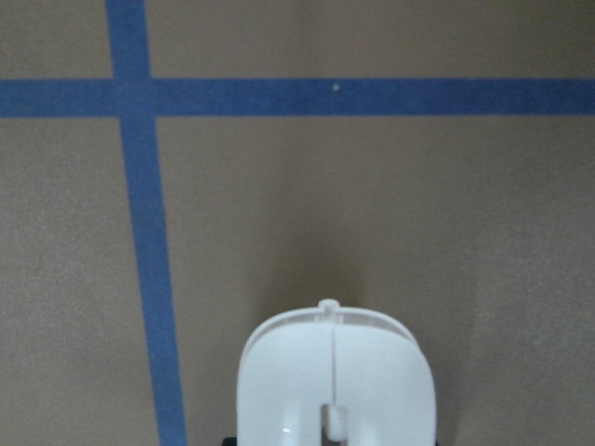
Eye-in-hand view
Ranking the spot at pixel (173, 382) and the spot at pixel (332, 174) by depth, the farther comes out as the spot at pixel (173, 382).
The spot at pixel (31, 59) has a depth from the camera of 11.5 centimetres.
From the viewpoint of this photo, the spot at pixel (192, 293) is 14.1 centimetres away.
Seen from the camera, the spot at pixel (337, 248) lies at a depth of 13.8 centimetres.
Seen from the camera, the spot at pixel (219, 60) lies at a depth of 11.7 centimetres.
